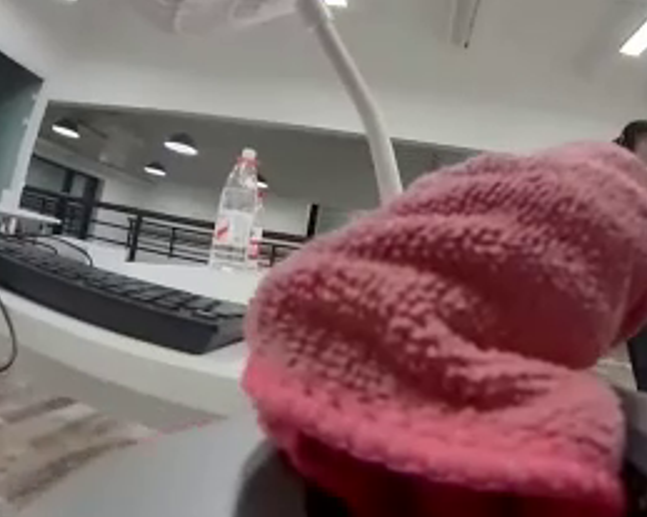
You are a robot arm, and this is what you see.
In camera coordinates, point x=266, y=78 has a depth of 384.1 cm.
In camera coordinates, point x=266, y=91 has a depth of 383.9 cm.
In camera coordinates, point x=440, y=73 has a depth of 346.2 cm.
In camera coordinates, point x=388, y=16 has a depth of 343.5 cm.
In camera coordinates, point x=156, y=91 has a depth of 410.7 cm.
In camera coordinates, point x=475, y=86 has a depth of 338.4 cm.
